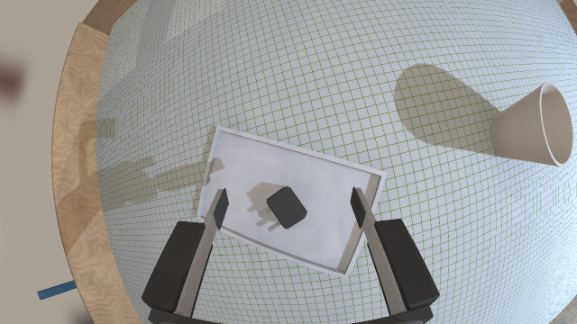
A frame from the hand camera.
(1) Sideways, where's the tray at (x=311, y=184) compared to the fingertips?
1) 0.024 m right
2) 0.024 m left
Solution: 1
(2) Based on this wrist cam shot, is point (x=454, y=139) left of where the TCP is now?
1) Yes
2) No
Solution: 2
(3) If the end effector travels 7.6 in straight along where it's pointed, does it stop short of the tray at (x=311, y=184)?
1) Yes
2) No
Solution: 2
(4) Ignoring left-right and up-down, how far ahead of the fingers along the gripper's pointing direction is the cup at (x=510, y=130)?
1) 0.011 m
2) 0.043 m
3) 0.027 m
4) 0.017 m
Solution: 3
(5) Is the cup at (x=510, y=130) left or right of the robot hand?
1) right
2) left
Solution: 1
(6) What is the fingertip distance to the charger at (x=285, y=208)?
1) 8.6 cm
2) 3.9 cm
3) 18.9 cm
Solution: 1
